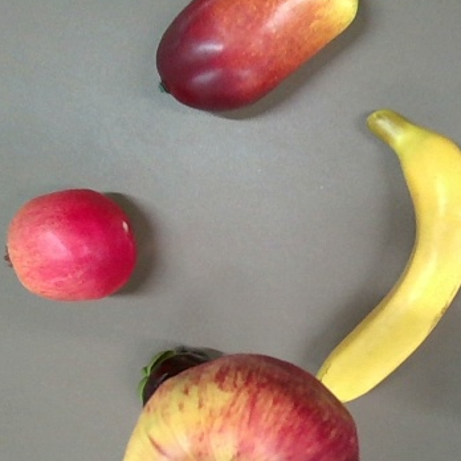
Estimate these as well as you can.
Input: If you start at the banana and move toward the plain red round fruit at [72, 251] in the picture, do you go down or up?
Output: Down.
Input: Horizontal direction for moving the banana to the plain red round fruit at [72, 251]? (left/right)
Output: Left.
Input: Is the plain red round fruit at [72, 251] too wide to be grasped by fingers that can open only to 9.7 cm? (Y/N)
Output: N.
